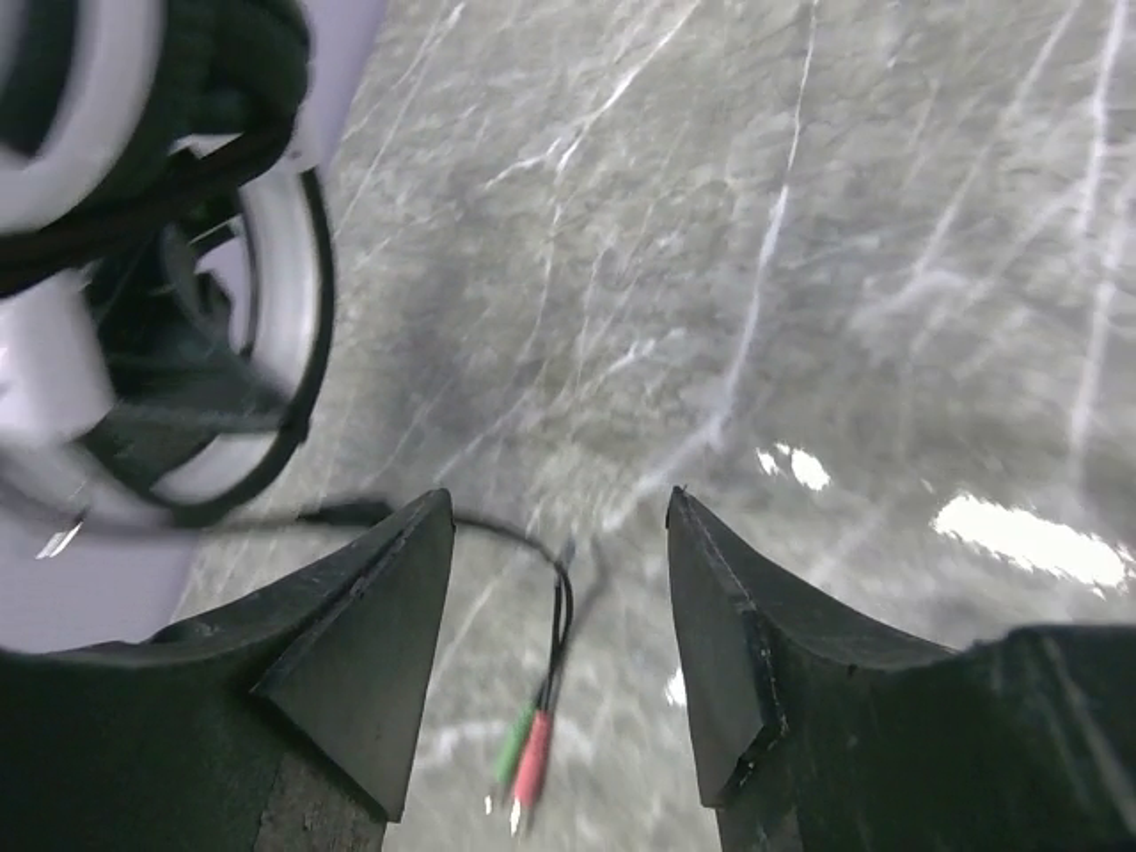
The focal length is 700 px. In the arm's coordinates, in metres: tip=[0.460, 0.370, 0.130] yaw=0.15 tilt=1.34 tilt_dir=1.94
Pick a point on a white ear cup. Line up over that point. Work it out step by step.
White ear cup: pixel (45, 187)
Where the gripper would land: (808, 573)
Offset right in the picture ≈ -0.036 m
Offset up in the picture ≈ 0.049 m
Picture right, in the arm's axes = (cos(yaw), sin(yaw)) = (cos(0.15), sin(0.15)) = (0.989, 0.149)
Picture up, in the arm's axes = (-sin(yaw), cos(yaw)) = (-0.149, 0.989)
Move = offset right × picture right + offset up × picture up = -0.036 × (0.989, 0.149) + 0.049 × (-0.149, 0.989) = (-0.043, 0.043) m
New position = tip + move = (0.460, 0.370) + (-0.043, 0.043) = (0.417, 0.413) m
Distance to move = √((-0.043)² + 0.043²) = 0.061 m
Lined up to begin with (within 0.02 m)? 0.061 ≥ 0.02, so no
